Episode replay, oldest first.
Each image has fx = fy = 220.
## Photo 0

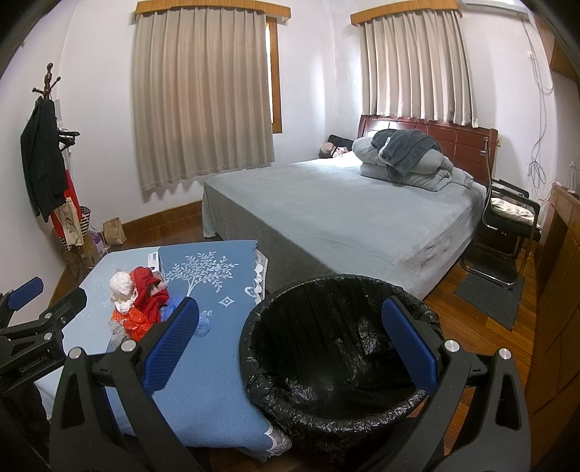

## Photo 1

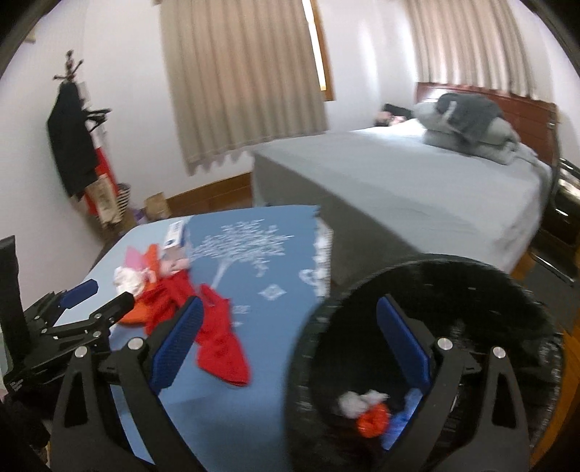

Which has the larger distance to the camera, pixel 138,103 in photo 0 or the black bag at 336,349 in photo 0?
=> pixel 138,103 in photo 0
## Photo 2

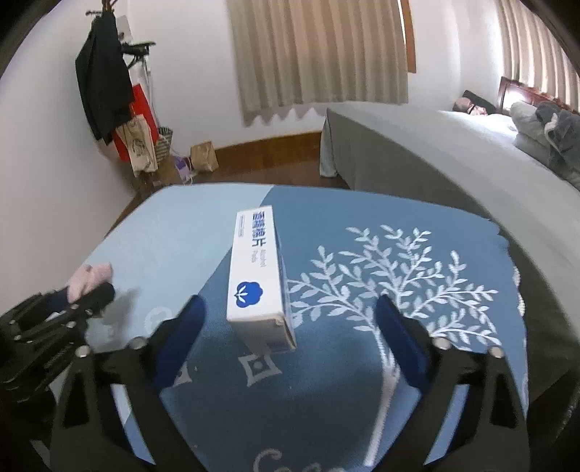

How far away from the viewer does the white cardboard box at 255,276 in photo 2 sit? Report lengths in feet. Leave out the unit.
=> 0.4
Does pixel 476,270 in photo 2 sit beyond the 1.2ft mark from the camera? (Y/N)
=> N.
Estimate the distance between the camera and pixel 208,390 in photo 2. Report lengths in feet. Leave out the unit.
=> 0.4
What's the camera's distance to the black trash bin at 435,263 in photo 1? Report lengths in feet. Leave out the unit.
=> 0.9
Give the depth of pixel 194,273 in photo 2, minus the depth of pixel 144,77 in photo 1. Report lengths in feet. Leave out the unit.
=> -3.6
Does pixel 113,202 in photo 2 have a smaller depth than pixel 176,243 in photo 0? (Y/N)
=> Y.
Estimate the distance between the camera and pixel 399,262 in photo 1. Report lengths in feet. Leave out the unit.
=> 0.9
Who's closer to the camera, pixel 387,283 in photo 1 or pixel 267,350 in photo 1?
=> pixel 267,350 in photo 1
